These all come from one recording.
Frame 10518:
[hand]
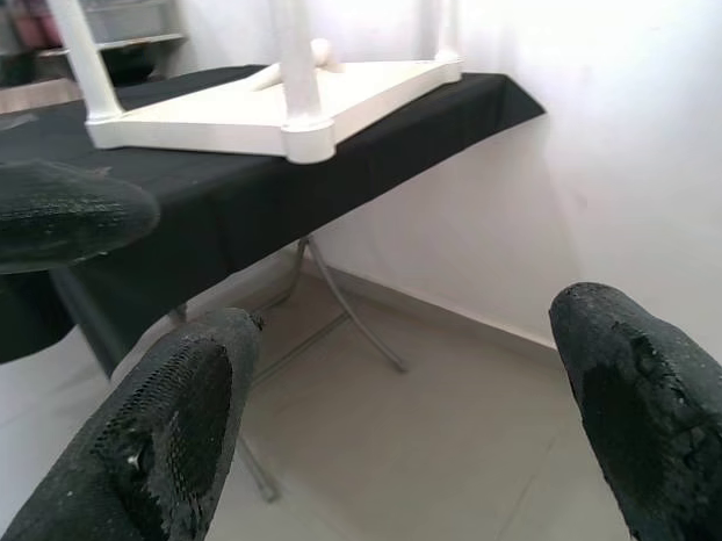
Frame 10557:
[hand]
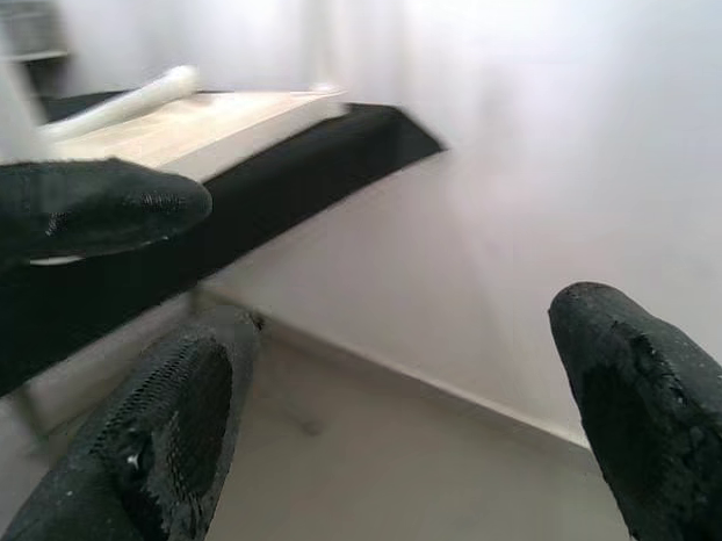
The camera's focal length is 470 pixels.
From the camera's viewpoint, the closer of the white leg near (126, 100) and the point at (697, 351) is the point at (697, 351).
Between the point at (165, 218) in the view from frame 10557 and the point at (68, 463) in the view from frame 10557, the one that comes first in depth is the point at (68, 463) in the view from frame 10557.
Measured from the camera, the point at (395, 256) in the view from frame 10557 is thirty-five inches away.
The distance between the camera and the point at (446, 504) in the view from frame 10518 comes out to thirty-four inches.
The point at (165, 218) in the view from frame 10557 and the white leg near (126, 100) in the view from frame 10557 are twenty-six inches apart.
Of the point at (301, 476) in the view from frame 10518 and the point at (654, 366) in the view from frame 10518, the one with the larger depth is the point at (301, 476) in the view from frame 10518.
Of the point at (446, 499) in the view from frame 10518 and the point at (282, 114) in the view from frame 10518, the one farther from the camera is the point at (446, 499) in the view from frame 10518.
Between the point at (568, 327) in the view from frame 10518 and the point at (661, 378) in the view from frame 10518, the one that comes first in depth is the point at (661, 378) in the view from frame 10518.
